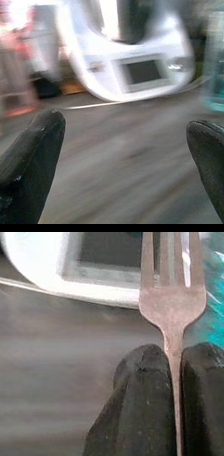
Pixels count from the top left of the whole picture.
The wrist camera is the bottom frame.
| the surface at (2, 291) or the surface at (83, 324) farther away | surface at (2, 291) |
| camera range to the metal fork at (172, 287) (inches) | 4.9 |
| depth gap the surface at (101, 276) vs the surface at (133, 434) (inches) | 12.2 |
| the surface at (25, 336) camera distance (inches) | 13.2 |
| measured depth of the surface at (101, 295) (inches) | 14.5 |
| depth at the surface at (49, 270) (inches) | 15.0 |
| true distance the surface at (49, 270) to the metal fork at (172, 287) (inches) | 10.9 |
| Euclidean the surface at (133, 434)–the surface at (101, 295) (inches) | 12.4 |
